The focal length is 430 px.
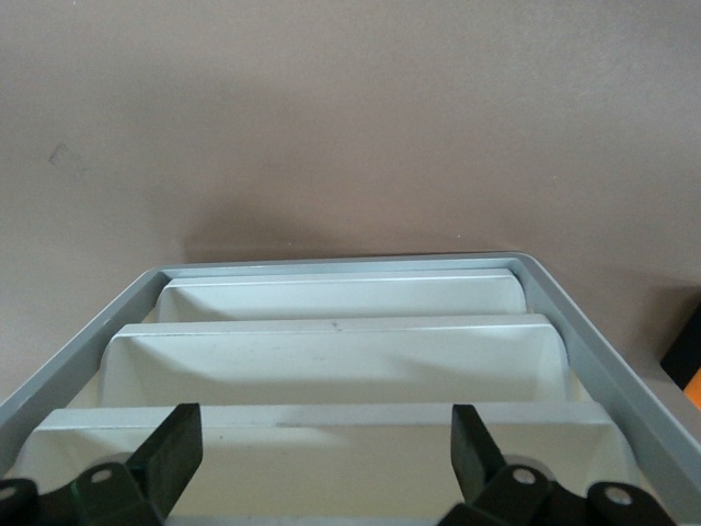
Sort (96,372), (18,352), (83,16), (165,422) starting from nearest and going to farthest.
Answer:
(165,422)
(96,372)
(83,16)
(18,352)

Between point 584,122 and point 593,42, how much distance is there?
44 millimetres

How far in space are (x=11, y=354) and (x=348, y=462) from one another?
0.374 metres

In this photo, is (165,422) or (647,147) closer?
(165,422)

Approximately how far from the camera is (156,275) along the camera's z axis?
12.03 inches

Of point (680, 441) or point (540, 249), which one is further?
point (540, 249)

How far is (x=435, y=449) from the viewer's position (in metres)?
0.180

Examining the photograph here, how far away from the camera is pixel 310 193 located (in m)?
0.298

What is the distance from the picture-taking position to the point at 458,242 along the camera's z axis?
0.304 m

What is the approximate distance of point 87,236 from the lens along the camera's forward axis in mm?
328

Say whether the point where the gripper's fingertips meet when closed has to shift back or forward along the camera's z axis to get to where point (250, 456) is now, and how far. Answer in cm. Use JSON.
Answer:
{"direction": "forward", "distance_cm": 2.2}

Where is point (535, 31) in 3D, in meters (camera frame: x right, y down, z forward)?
(0.105, -0.137, 0.244)

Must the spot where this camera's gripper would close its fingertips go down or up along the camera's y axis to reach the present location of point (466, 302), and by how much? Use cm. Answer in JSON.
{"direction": "up", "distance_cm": 3.9}

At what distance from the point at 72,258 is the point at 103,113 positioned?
0.123 meters

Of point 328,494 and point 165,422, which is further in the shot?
point 328,494

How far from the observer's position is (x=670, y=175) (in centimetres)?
27.2

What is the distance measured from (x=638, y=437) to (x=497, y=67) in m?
0.209

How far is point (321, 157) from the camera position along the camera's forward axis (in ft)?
0.940

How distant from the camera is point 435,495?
191mm

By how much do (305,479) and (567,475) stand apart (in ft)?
0.378

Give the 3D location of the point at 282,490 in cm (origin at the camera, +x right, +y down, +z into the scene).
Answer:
(-3.3, 10.3, 19.5)

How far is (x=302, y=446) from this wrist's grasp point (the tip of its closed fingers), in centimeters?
2.6

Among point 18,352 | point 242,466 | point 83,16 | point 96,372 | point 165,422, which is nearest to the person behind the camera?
point 165,422

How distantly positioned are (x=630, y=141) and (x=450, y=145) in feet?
0.367

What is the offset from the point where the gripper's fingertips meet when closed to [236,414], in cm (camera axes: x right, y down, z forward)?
(-4.1, 0.2, 2.1)

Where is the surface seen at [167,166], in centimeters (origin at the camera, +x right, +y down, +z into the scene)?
(-13.2, -7.2, 29.8)

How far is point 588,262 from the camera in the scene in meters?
0.302
